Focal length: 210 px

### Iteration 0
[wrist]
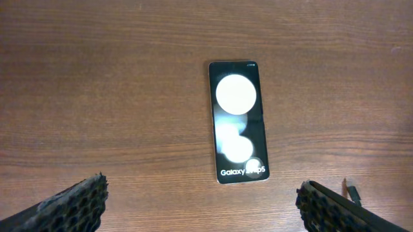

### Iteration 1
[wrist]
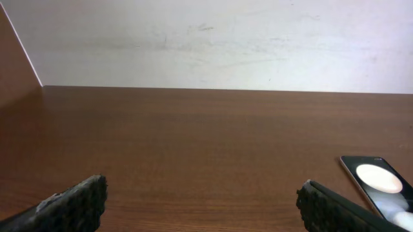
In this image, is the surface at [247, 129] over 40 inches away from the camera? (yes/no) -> no
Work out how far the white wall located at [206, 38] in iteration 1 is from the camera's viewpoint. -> The white wall located at [206, 38] in iteration 1 appears at a camera distance of 22 inches.
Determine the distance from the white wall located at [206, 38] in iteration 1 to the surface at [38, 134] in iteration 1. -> The straight-line distance between the white wall located at [206, 38] in iteration 1 and the surface at [38, 134] in iteration 1 is 17 inches.
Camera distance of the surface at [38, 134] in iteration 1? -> The depth at the surface at [38, 134] in iteration 1 is 17 inches.
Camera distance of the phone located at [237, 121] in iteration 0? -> The distance from the camera to the phone located at [237, 121] in iteration 0 comes out to 11 inches.
